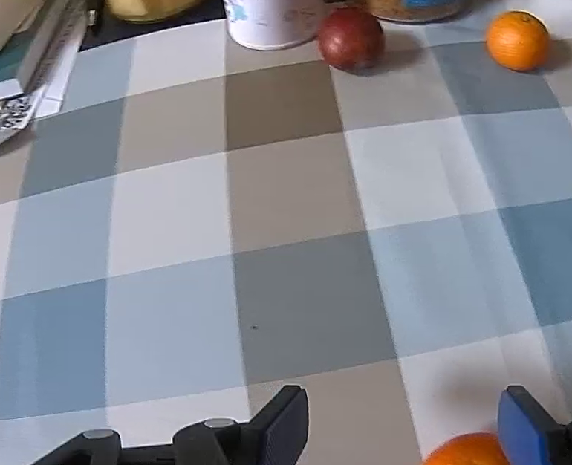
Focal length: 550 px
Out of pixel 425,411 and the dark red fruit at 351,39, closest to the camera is pixel 425,411.
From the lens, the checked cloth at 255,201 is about 27 cm away.
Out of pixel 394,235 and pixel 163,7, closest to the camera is pixel 394,235.
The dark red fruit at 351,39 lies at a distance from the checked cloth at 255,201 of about 11 cm.
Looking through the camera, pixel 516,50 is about 29 cm away.
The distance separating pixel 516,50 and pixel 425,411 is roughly 21 cm.
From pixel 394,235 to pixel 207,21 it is 22 cm.
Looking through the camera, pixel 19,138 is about 33 cm away.
